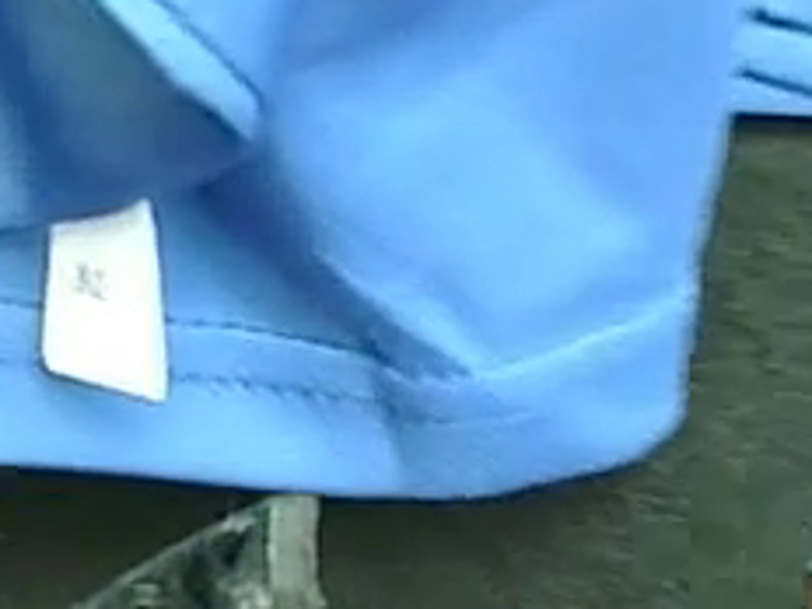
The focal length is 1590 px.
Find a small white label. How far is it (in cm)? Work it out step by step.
Pixel: (106, 313)
Edge pixels: (103, 215), (103, 386)
Size in pixels = 386 − 215 = 171 px
Physical size ≈ 1.6 cm
Distance from the camera = focal length × physical size / size in pixels = 1590 × 1.6 / 171 = 14.9 cm
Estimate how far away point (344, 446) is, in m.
0.154
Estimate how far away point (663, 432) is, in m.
0.156
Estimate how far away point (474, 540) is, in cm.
17.0
